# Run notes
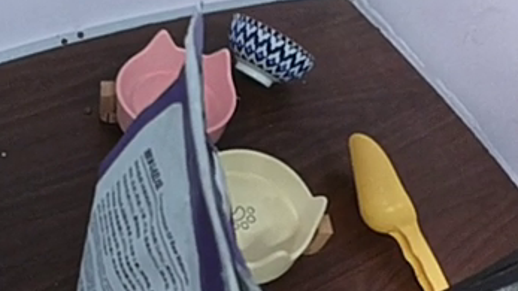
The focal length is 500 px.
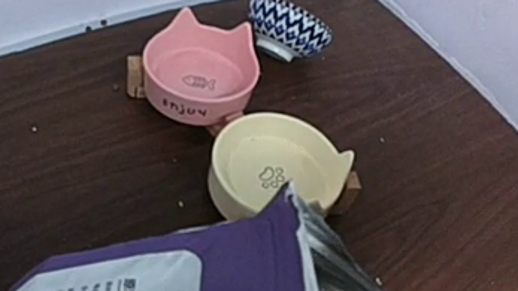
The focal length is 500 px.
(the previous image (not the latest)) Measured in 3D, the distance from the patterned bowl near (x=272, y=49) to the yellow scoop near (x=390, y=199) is 210 mm.
